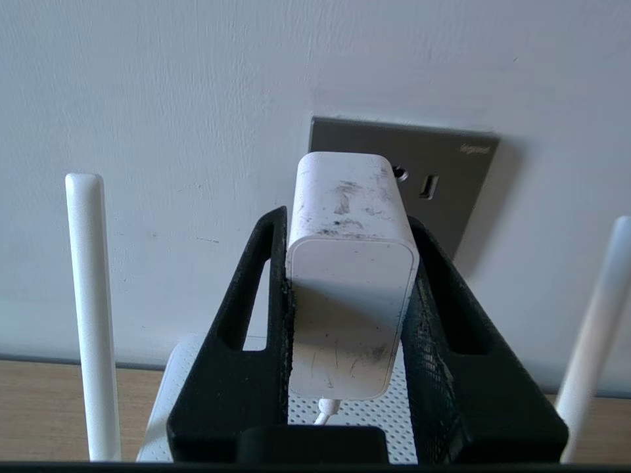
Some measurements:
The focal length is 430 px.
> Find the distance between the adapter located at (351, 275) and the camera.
It's roughly 9.6 centimeters from the lens.
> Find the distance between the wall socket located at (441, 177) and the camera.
It's roughly 21.1 centimeters from the lens.
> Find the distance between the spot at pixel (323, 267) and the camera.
It's roughly 9.5 centimeters from the lens.
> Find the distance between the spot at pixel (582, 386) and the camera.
It's roughly 20.8 centimeters from the lens.
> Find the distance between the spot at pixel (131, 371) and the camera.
It's roughly 30.3 centimeters from the lens.
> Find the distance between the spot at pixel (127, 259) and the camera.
It's roughly 26.2 centimeters from the lens.
